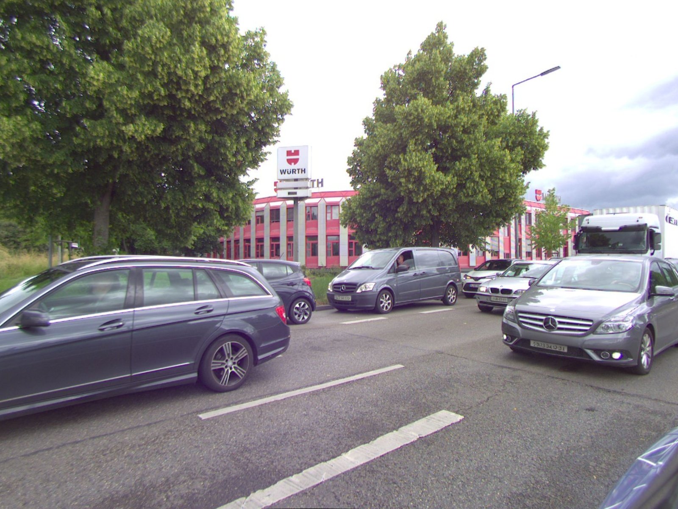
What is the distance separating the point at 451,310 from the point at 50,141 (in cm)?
1107

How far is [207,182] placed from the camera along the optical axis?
11.7 m

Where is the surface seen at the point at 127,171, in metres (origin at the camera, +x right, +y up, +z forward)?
(-5.03, 1.91, 9.71)

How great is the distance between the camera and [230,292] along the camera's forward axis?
15.7 ft

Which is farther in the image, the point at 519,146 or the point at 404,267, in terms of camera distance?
the point at 519,146

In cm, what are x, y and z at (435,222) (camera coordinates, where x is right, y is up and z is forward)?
(471, 152, 2087)

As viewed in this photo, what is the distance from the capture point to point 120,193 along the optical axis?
1176cm

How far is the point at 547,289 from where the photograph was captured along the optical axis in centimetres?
664

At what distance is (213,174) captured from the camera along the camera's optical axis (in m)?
12.7

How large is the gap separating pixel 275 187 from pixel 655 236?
1946 centimetres

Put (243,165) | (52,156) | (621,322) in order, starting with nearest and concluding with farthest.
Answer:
(621,322) < (52,156) < (243,165)

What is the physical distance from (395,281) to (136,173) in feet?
25.0

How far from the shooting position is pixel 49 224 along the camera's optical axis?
11.0 m

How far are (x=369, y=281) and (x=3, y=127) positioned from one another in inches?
349

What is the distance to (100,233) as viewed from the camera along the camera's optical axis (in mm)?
11677

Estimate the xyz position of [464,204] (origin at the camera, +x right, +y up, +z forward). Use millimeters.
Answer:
(5663, 2199, 19441)

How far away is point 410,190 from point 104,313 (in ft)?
47.2

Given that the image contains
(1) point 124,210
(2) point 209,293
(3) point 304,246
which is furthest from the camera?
(3) point 304,246

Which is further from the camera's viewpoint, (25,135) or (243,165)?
(243,165)

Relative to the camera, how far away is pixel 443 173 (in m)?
18.6

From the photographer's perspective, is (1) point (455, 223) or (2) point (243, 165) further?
(1) point (455, 223)

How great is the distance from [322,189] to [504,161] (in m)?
25.2

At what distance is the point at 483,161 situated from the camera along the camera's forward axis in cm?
1796
